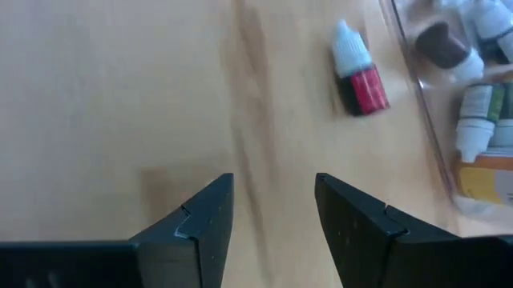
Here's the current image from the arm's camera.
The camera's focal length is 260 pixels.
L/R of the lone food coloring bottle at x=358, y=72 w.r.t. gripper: right
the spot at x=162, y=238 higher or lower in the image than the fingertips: lower
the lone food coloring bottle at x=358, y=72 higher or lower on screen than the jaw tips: higher
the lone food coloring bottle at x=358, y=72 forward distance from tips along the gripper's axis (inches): 1.5
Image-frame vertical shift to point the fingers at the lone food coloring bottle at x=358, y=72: up
